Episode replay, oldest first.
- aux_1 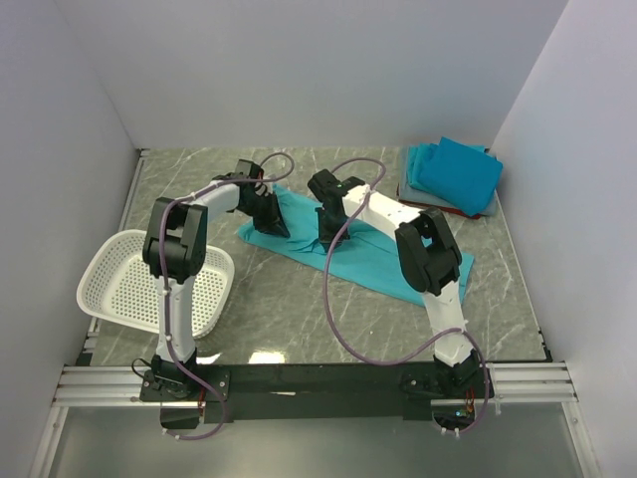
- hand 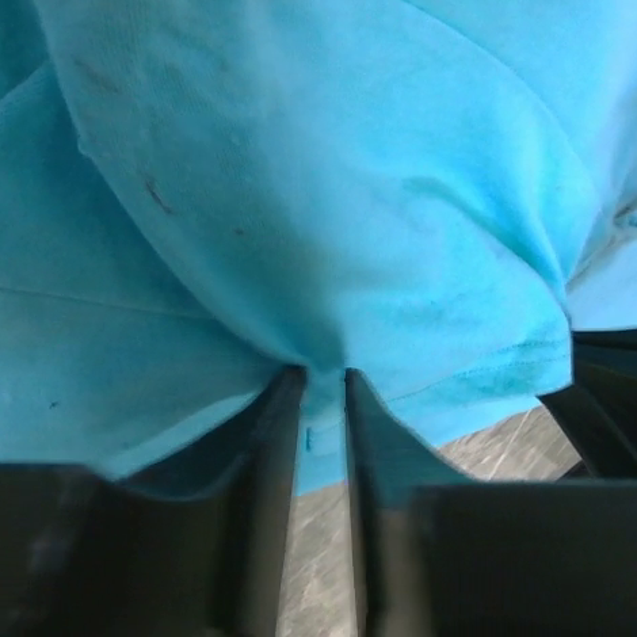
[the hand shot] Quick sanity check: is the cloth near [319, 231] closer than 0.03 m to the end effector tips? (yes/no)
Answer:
No
